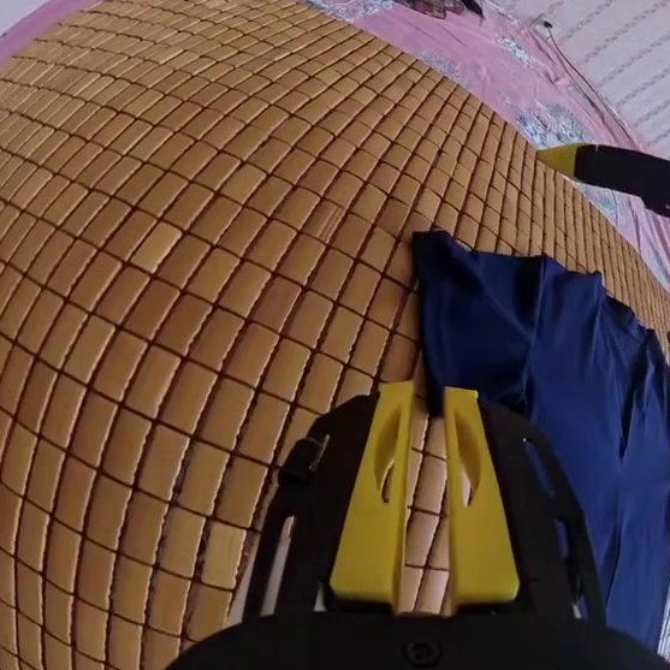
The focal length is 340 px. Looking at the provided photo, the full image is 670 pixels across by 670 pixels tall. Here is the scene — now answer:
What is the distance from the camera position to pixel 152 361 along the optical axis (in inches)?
9.56

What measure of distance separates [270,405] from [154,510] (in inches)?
4.54

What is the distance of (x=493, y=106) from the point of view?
549mm

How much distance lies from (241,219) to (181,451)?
0.20 meters

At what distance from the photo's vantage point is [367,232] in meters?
0.34

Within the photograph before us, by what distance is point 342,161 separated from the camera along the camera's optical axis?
0.36 m

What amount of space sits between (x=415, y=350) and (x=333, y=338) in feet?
0.26

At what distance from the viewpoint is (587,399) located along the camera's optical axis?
0.35 m

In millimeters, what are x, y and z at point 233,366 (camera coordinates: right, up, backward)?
(-78, -22, -259)

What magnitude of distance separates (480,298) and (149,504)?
350 mm

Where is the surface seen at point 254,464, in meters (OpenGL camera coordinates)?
(-0.062, -0.091, -0.237)

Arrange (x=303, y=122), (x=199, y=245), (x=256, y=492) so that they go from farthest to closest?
1. (x=303, y=122)
2. (x=199, y=245)
3. (x=256, y=492)

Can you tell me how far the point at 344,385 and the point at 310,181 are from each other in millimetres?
211

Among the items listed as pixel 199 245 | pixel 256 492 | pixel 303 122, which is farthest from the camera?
pixel 303 122

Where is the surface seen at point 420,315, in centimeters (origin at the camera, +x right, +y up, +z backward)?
(8.2, 2.0, -32.2)

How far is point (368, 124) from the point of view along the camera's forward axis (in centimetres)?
40.0

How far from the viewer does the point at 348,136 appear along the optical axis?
1.245 feet

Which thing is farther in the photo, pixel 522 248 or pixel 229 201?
pixel 522 248

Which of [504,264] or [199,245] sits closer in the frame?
[199,245]

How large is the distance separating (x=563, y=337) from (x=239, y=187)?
414 millimetres

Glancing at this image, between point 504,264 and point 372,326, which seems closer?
point 372,326

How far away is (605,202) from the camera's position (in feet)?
1.99

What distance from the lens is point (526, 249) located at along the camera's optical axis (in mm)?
416
